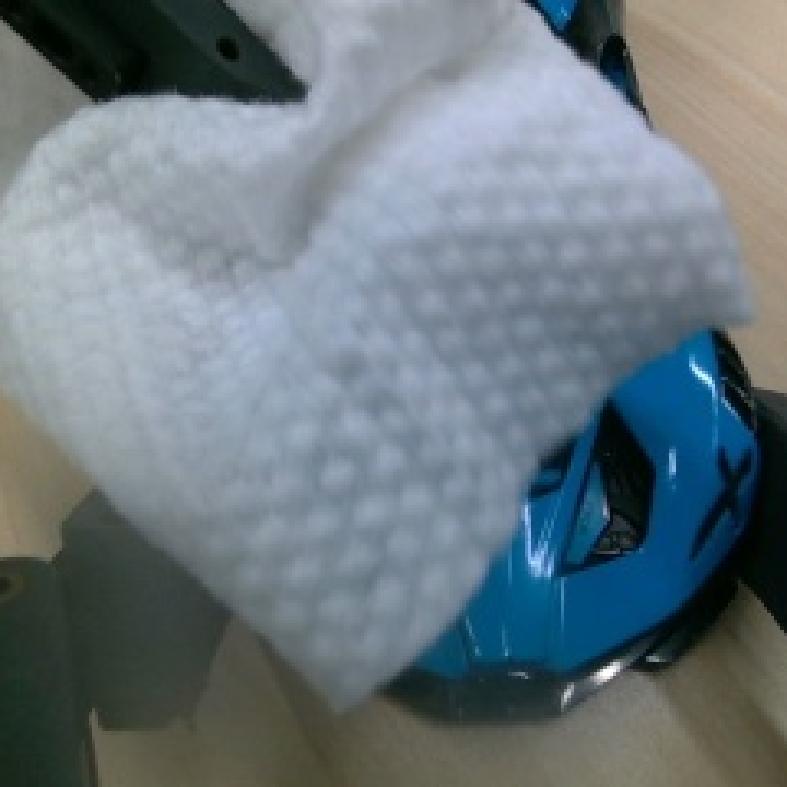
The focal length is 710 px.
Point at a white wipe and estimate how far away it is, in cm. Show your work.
Location: (316, 300)
Opposite edges: (121, 510), (566, 50)
Span in pixels = sqrt((566 - 121)^2 + (510 - 50)^2) = 640 px
Real span: about 7.1 cm
Depth = focal length * real span / span in pixels = 710 * 7.1 / 640 = 7.9 cm
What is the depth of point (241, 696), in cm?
9.6
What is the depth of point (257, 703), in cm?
9.6
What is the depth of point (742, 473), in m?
0.078
